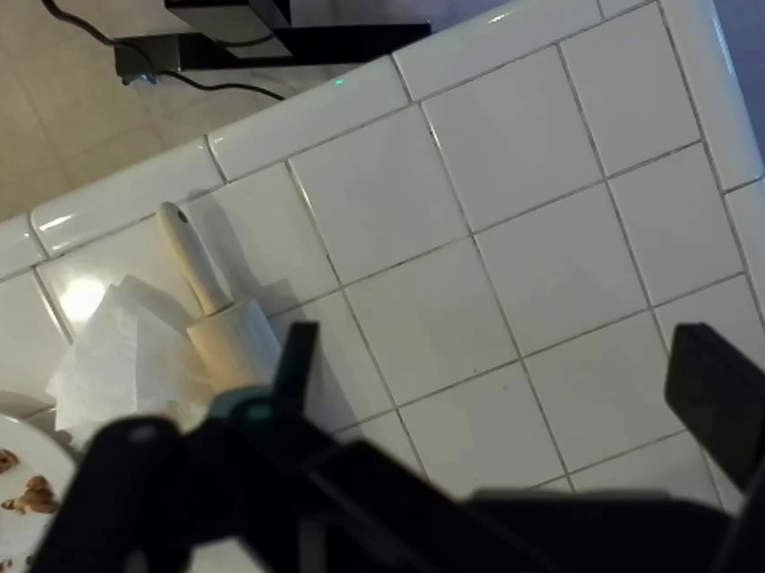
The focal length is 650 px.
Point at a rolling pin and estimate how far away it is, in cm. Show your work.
Location: (233, 336)
Edges: (174, 205), (253, 384)
Span in the image = √((253 - 174)² + (384 - 205)²) = 196 px
Real span ≈ 14.7 cm
Distance = focal length × real span / span in the image = 650 × 14.7 / 196 = 48.8 cm
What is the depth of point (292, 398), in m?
0.124
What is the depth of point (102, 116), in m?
1.346
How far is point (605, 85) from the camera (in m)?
0.501
